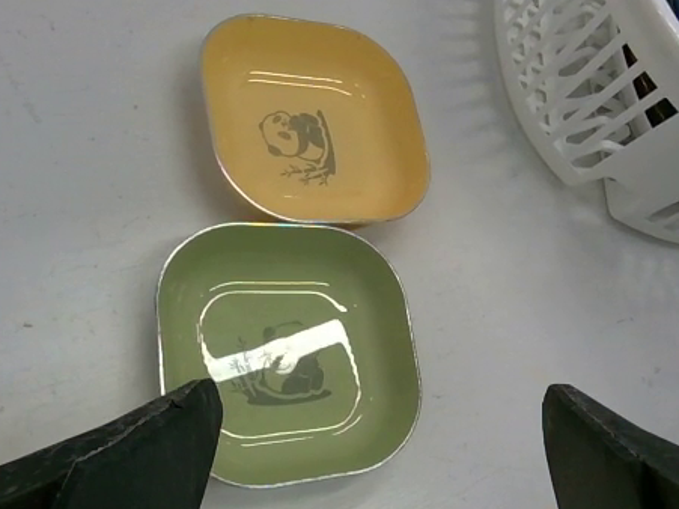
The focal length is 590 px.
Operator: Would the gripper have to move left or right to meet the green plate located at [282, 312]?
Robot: left
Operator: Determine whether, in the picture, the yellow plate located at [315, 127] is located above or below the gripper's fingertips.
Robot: above
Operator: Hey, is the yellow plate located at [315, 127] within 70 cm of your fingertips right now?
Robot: yes
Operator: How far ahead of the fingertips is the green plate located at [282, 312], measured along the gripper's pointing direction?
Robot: about 6.0 in
